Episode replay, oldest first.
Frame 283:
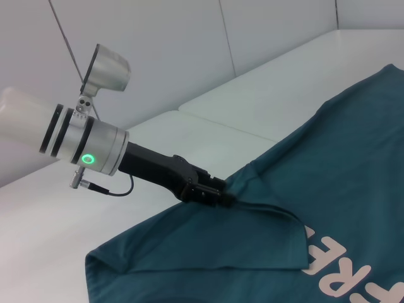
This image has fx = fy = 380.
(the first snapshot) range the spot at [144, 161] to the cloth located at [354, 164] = 287mm
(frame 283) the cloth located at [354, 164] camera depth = 527mm
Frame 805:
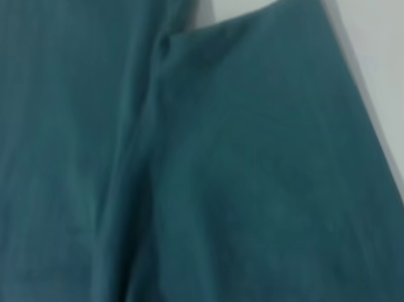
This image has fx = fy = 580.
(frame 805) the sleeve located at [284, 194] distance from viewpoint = 243mm
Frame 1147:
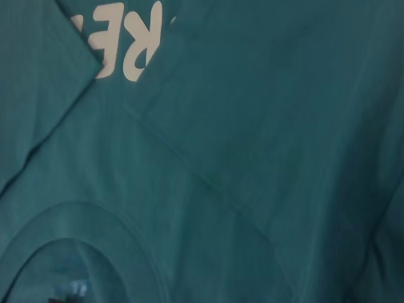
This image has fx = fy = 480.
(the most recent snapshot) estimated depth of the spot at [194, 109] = 278mm
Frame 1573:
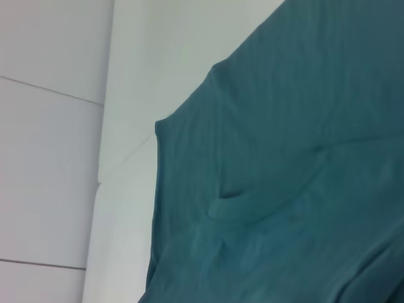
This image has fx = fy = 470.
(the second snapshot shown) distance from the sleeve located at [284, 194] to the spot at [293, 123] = 32mm
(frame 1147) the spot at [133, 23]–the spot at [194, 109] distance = 88mm
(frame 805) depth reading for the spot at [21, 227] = 317mm
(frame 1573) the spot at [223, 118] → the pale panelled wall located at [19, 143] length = 611mm
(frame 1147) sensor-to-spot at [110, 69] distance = 330mm
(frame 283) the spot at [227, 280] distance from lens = 401mm
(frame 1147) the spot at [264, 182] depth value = 240mm
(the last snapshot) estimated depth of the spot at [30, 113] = 1032mm
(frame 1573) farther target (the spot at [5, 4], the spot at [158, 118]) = the spot at [5, 4]
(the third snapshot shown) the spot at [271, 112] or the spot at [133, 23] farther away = the spot at [133, 23]
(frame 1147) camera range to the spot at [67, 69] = 356mm
